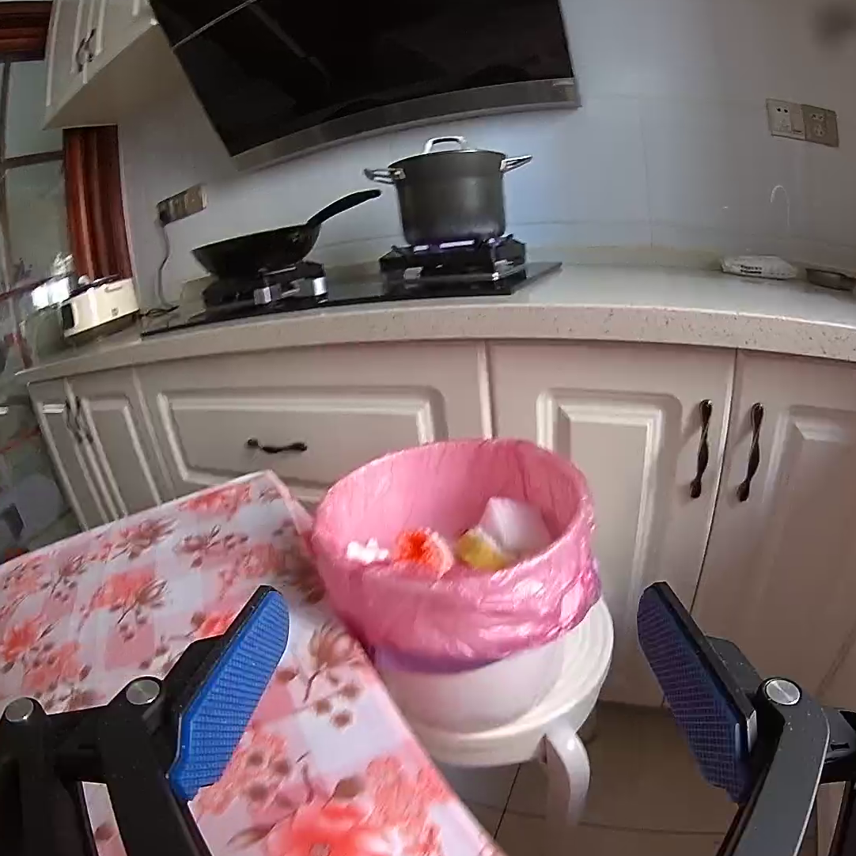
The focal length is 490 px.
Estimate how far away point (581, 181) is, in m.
0.914
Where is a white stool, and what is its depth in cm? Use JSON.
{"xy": [546, 735], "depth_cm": 44.6}
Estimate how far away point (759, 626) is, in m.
0.624
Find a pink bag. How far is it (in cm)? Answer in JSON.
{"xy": [462, 620], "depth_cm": 33.1}
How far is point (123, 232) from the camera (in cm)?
135.8
